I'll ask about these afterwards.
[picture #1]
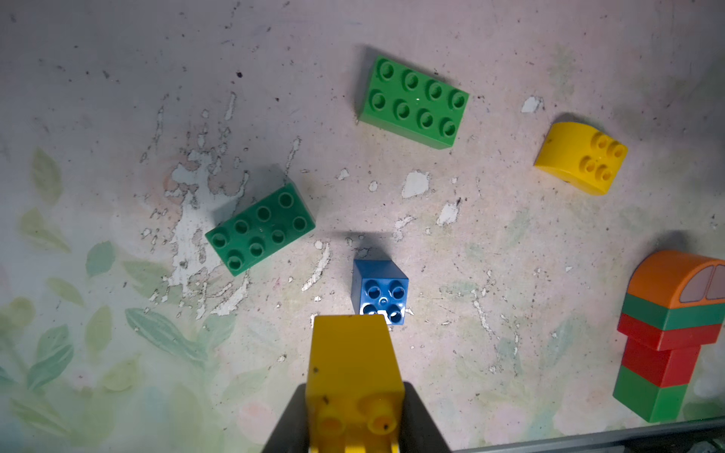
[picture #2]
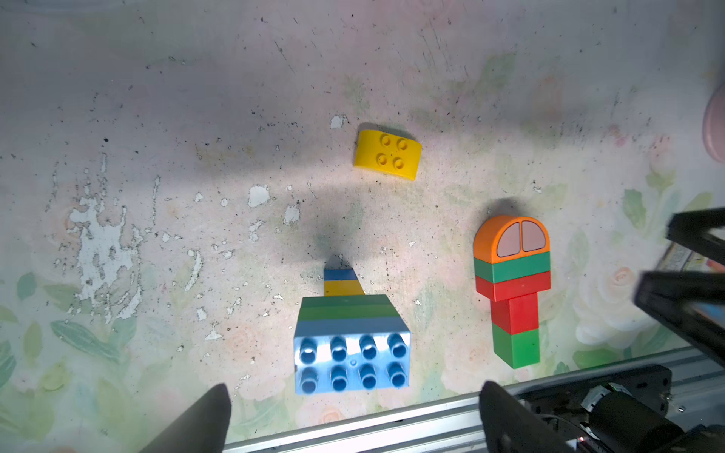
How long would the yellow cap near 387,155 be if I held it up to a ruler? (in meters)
I'd put the yellow cap near 387,155 at 0.060 metres.
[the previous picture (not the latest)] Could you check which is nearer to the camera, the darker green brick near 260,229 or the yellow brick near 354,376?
It looks like the yellow brick is nearer.
